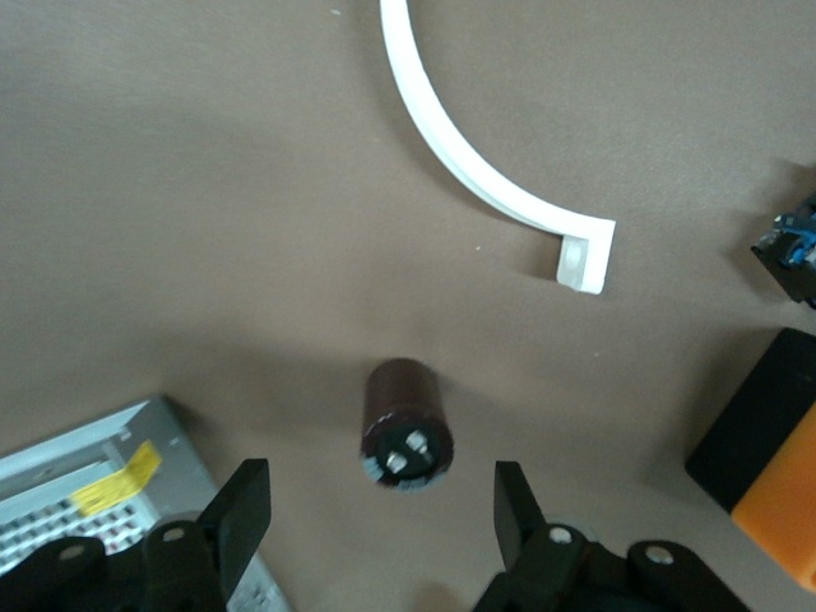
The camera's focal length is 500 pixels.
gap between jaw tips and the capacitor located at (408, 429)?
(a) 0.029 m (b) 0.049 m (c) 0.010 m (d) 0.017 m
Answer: (a) 0.029 m
